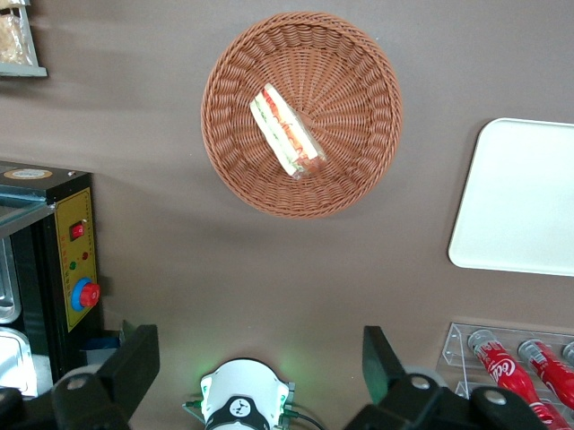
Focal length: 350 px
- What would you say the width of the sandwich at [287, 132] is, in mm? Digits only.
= 55
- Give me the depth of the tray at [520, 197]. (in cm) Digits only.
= 59.6
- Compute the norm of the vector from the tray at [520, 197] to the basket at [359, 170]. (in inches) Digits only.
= 11.5
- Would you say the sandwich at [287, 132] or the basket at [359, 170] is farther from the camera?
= basket
